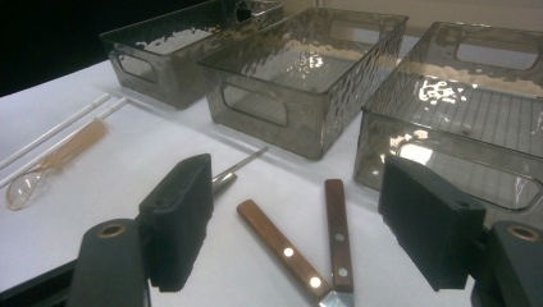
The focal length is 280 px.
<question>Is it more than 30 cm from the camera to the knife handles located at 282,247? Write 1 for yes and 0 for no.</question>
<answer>0</answer>
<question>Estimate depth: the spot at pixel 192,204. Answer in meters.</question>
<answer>0.076</answer>
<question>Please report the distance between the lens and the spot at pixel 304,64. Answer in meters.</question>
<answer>0.459</answer>
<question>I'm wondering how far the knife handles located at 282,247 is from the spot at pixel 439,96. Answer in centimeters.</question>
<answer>30.5</answer>
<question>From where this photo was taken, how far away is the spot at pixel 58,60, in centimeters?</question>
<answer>59.6</answer>
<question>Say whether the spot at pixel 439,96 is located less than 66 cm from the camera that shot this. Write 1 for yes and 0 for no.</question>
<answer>1</answer>
